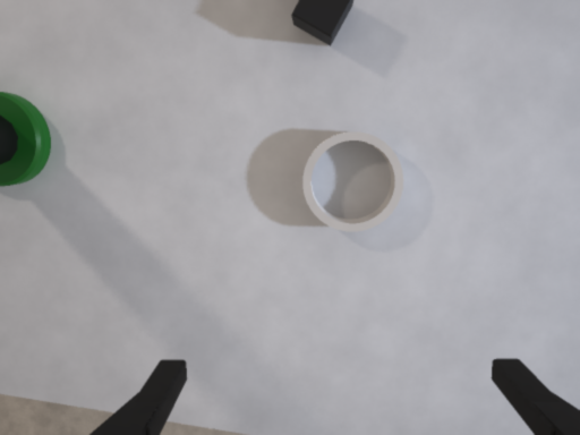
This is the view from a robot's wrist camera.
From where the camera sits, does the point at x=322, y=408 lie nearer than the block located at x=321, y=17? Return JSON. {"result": false}
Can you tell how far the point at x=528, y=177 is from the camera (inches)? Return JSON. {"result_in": 17.4}
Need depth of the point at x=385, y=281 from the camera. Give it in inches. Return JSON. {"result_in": 18.4}
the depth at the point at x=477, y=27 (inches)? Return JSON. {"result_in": 16.6}
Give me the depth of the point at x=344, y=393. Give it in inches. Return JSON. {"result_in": 19.3}
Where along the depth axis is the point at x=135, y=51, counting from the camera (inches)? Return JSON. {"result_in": 17.4}
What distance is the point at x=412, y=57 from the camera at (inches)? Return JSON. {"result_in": 16.9}
